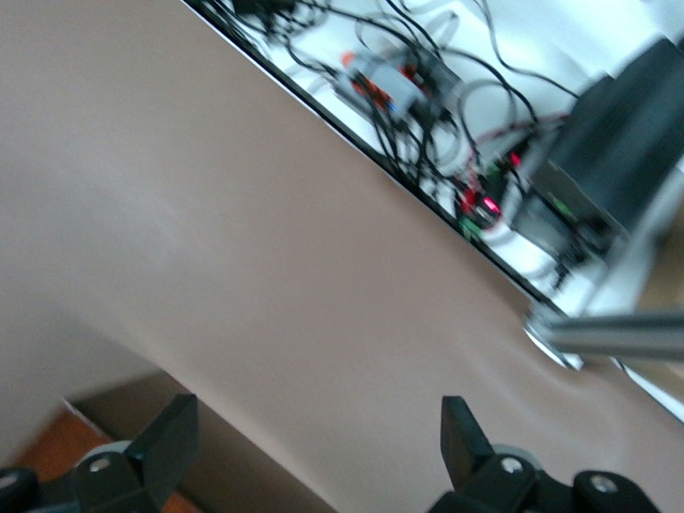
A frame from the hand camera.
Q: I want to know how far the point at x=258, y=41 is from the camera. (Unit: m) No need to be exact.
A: 0.55
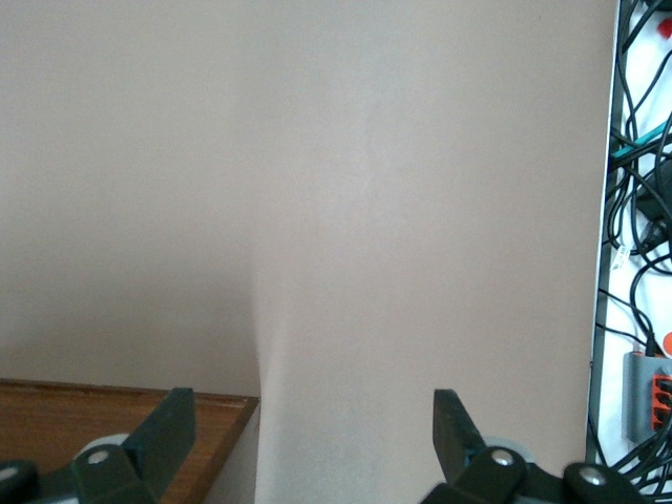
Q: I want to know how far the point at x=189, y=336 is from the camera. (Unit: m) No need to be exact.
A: 0.43
